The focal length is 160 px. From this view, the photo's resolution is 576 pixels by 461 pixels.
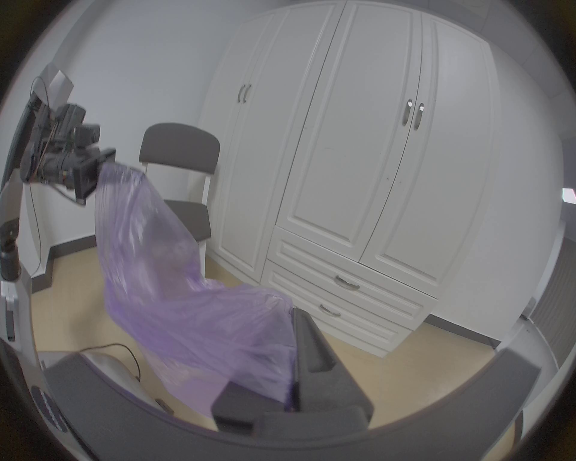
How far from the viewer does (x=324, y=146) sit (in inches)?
21.83

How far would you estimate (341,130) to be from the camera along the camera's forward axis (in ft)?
1.673

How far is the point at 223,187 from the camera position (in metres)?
0.827

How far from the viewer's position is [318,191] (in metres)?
0.605

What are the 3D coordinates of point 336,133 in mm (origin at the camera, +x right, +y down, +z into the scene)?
(185, -371, 521)

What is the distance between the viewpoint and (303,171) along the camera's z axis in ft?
2.006

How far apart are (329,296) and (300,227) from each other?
1.129 ft

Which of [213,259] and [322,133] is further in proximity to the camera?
[213,259]

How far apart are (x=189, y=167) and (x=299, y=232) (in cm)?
61.3

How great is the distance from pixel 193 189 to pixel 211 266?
550 millimetres

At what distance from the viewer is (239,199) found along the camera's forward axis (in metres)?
0.793

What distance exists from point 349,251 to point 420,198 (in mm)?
331

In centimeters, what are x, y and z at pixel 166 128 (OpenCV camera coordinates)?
(-56.0, -47.0, 51.8)

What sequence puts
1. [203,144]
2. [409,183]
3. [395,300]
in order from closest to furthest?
[409,183] → [395,300] → [203,144]

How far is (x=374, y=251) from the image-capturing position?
550mm

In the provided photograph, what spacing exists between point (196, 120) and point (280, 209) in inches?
35.06

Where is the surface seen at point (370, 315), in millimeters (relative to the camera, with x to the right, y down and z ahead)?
(367, 379, 595)

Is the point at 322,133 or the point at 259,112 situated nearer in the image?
the point at 322,133

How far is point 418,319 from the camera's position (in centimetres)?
48.8

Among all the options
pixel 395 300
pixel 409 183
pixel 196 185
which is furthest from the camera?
pixel 196 185

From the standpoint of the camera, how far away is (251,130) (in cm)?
67.8

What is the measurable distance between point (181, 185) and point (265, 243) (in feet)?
2.856
